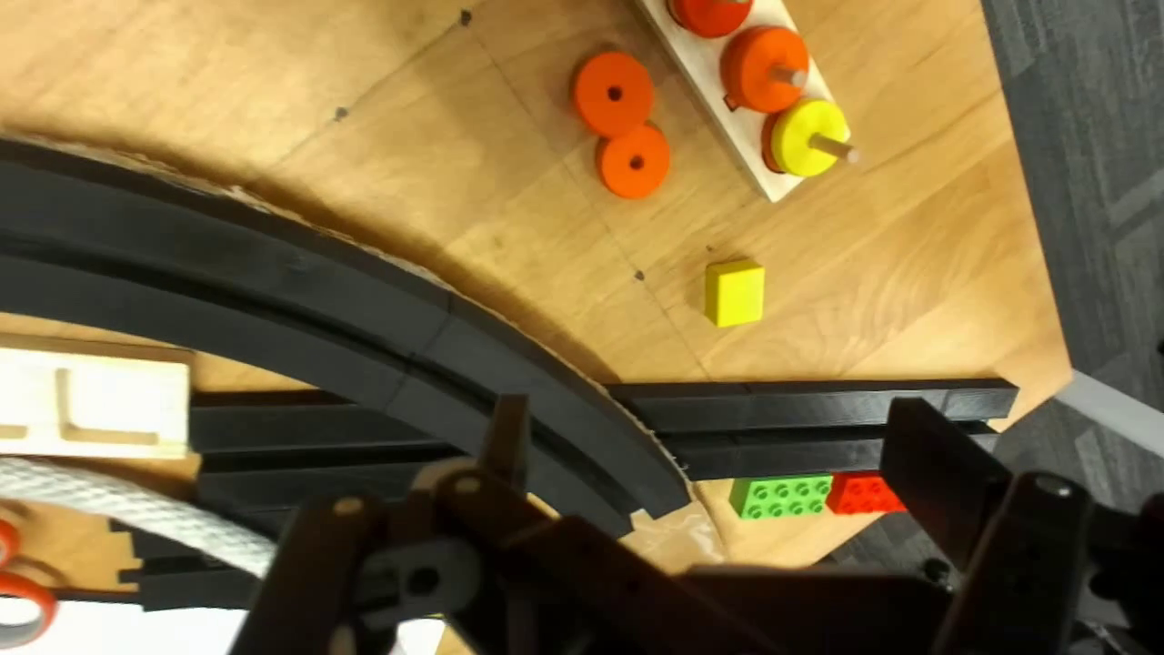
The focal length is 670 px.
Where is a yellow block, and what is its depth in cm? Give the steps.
Pixel: (736, 293)
Edge pixels: (734, 326), (735, 260)
Size in the image = √((735 - 734)² + (326 - 260)²) = 66 px
Actual size ≈ 3.8 cm
Distance = focal length · actual size / size in the image = 670 · 3.8 / 66 = 38.6 cm
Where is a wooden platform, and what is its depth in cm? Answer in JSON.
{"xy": [748, 136], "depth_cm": 33.3}
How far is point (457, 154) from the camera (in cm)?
31.2
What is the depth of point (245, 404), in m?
0.32
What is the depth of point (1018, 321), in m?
0.47
